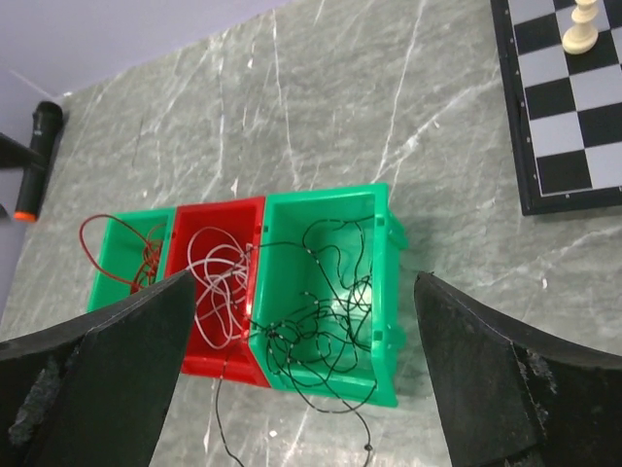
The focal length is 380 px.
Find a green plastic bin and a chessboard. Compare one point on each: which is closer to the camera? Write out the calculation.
Green plastic bin: pixel (290, 277), depth ≈ 38.1 cm
Chessboard: pixel (562, 96), depth ≈ 32.8 cm
Compare the depths: 32.8 < 38.1
Answer: chessboard
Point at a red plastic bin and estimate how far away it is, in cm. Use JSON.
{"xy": [238, 218], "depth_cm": 41.7}
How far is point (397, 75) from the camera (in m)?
0.437
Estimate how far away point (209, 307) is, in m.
0.441
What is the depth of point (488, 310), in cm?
10.1
